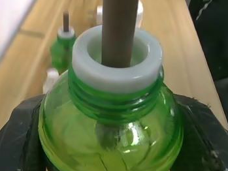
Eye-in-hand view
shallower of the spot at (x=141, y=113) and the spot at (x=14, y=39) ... spot at (x=141, y=113)
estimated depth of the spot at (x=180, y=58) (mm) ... 382
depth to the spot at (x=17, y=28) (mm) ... 402
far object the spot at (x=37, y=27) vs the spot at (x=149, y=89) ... spot at (x=37, y=27)
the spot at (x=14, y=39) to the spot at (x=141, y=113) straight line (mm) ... 356
